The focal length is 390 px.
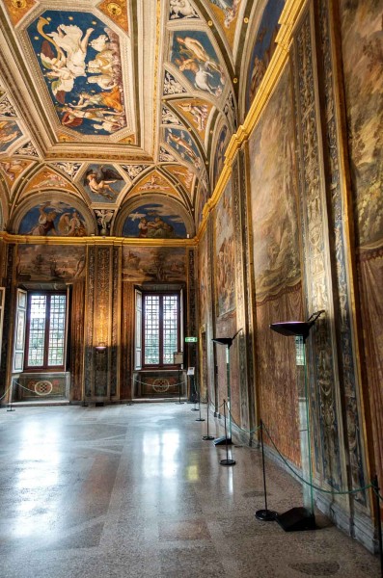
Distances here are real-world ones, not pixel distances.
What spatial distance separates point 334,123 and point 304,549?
4.80m

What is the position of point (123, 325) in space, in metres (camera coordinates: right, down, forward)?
(-2.92, 1.56, 17.05)

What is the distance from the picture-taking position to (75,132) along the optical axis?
14.0m

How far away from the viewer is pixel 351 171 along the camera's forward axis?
4.54 metres

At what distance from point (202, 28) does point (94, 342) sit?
39.6 ft

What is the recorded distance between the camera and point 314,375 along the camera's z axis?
5262mm

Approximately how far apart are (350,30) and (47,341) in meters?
15.9

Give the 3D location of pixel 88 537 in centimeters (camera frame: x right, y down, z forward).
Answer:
(-115, 277, 441)

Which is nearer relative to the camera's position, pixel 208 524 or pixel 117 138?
pixel 208 524

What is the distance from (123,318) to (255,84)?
443 inches

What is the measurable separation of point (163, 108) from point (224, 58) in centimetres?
338

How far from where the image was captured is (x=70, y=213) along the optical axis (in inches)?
697

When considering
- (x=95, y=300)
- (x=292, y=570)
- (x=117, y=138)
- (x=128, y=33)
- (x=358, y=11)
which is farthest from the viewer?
(x=95, y=300)

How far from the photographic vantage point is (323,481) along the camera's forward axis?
198 inches

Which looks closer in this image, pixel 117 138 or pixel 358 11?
pixel 358 11

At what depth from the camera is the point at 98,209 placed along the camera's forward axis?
1752 cm

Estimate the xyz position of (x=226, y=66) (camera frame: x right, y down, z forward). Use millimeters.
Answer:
(823, -5267, 9352)

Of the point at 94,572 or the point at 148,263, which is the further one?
the point at 148,263

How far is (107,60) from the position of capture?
1045 centimetres

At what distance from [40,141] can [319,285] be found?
12.7 metres

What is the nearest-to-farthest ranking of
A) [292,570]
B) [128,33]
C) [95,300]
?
[292,570], [128,33], [95,300]

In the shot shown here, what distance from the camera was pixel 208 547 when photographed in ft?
13.5

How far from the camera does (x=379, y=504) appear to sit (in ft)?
12.8
